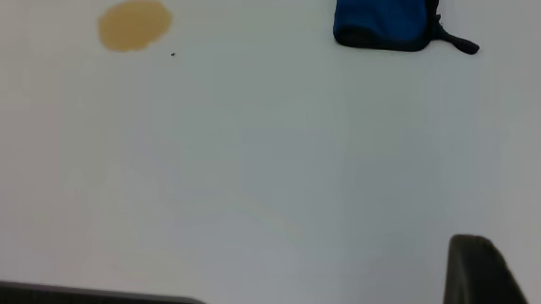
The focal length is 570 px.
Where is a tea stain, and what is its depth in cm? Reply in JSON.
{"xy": [134, 25], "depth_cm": 62.0}
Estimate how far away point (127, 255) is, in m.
0.493
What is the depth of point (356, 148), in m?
0.541
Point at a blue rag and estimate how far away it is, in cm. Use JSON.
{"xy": [387, 5], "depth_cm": 61.4}
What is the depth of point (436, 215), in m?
0.507
